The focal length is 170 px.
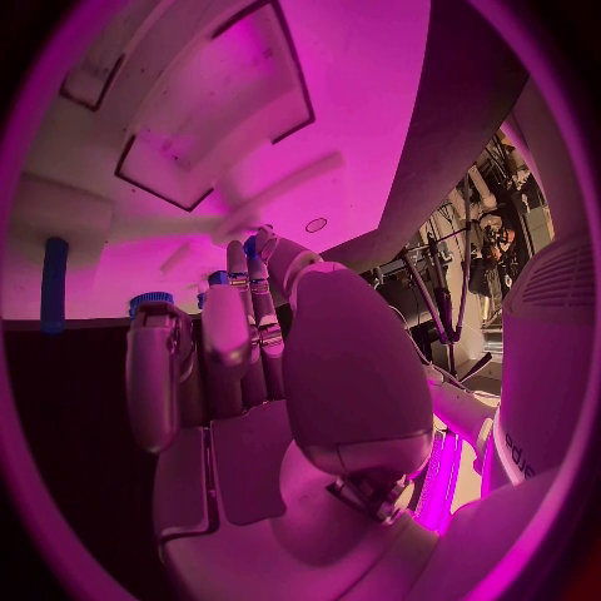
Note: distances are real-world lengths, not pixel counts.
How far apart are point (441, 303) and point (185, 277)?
83.0 centimetres

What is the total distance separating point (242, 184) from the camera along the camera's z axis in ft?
0.30

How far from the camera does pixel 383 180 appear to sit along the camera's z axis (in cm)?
12.5

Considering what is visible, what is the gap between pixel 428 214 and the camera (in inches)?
9.25

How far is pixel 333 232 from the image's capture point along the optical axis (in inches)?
7.56

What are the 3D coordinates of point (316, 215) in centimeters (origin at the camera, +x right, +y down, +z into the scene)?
(1.7, -6.0, 14.3)

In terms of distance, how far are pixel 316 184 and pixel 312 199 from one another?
0.049ft

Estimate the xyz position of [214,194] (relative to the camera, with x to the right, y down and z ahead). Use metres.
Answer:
(-0.051, -0.052, 0.088)

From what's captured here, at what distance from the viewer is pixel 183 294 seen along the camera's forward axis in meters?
0.21

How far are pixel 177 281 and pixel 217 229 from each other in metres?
0.10

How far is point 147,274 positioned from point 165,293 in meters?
0.06

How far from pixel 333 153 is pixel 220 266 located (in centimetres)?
13.7

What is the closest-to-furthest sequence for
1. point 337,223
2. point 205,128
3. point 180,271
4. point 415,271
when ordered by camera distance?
point 205,128 < point 180,271 < point 337,223 < point 415,271

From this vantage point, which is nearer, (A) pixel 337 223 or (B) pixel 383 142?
(B) pixel 383 142

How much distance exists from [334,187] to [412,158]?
8.1 cm

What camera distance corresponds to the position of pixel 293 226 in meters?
0.15

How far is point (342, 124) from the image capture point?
0.229 ft

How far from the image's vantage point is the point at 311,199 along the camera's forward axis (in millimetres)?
118

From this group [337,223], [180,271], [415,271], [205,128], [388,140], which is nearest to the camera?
[205,128]

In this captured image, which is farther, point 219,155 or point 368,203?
point 368,203

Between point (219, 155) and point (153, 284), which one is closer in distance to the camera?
point (219, 155)

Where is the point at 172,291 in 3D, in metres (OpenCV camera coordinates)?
(-0.166, -0.009, 0.187)

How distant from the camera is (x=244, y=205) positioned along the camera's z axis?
0.11 m
